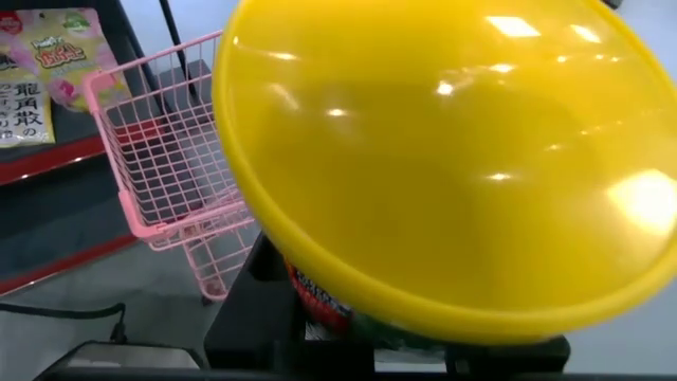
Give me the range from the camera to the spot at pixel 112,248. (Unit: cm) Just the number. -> 105
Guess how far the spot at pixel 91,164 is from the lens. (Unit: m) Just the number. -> 1.08
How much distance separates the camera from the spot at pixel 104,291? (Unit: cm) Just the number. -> 105
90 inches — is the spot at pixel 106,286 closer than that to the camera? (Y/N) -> Y.
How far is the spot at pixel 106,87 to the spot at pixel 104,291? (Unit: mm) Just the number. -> 738
